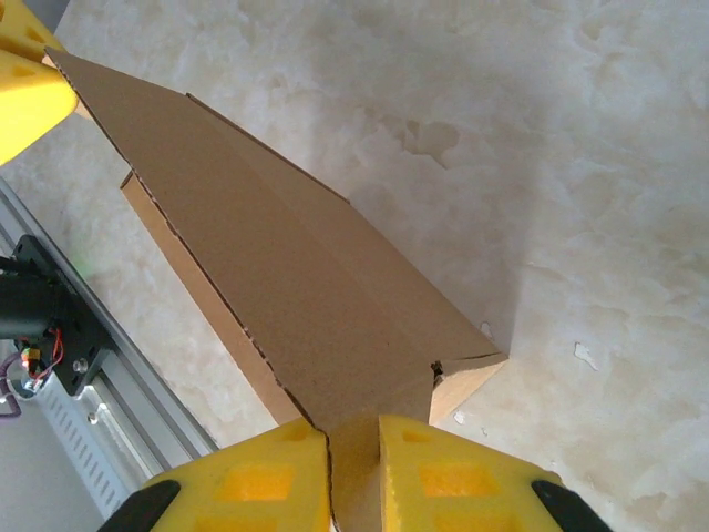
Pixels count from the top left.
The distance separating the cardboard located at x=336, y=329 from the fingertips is 2.4 centimetres.
